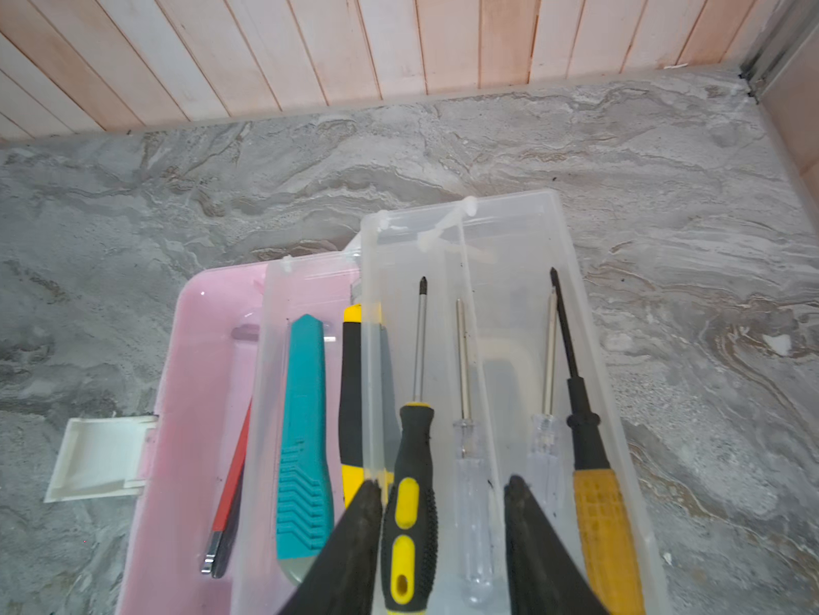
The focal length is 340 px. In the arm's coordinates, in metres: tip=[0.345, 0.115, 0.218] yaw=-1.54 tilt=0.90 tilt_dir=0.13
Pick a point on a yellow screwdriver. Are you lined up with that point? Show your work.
Yellow screwdriver: pixel (602, 524)
Going straight down, the gripper lands at: (454, 484)
Offset right in the image ~ 0.066 m
Offset up in the image ~ -0.015 m
Image right, in the arm's axes = (cos(yaw), sin(yaw)) = (cos(-1.54), sin(-1.54)) = (0.031, -1.000)
Image up, in the arm's axes = (-sin(yaw), cos(yaw)) = (1.000, 0.031)
Move = offset right * image right + offset up * image up = 0.066 * (0.031, -1.000) + (-0.015) * (1.000, 0.031) = (-0.013, -0.066) m
Target = tip + move = (0.345, 0.115) + (-0.013, -0.066) = (0.332, 0.049) m
Distance to move = sqrt((-0.013)**2 + (-0.066)**2) = 0.067 m
Lined up (within 0.02 m)? 0.067 >= 0.02, so no
